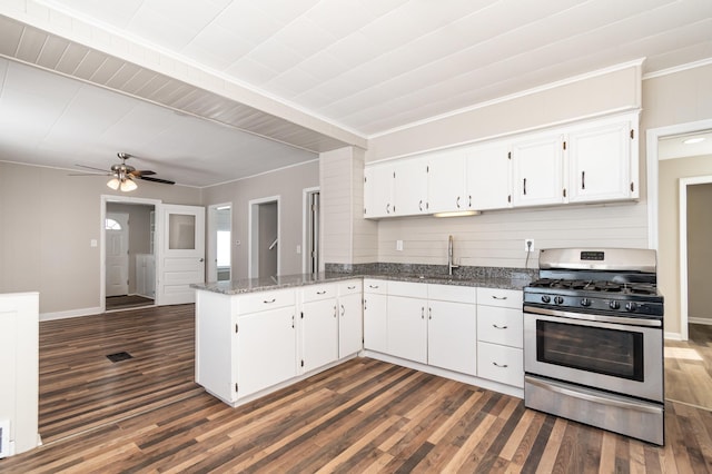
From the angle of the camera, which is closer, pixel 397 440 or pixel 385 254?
pixel 397 440

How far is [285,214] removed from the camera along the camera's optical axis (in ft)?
19.6

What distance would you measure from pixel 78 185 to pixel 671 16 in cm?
798

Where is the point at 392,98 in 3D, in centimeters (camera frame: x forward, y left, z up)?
(329, -34, 130)

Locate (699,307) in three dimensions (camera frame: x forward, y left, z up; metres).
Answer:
(5.13, -5.04, -1.04)

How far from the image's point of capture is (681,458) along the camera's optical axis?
6.66 ft

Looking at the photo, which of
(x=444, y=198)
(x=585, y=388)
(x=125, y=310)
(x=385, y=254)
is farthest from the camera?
(x=125, y=310)

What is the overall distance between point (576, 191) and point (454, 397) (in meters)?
1.95

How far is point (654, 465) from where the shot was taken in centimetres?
197

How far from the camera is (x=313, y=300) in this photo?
3.30m

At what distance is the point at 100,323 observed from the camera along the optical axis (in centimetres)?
564

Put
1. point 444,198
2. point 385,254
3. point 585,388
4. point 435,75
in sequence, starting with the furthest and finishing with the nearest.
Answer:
point 385,254
point 444,198
point 435,75
point 585,388

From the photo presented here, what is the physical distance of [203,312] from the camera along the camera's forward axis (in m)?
2.95

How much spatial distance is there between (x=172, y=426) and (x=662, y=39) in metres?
4.27

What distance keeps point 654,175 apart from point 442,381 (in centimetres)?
243

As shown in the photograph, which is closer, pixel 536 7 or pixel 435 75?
pixel 536 7

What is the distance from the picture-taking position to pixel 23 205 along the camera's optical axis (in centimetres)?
570

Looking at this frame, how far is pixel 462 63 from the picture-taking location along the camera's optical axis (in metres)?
2.68

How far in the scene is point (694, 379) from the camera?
3.10 meters

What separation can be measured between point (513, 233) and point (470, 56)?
67.1 inches

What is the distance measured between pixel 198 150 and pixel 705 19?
5203 mm

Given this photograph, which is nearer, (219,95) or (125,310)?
(219,95)

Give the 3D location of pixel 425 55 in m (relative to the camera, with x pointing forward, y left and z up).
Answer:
(2.56, -0.51, 1.33)
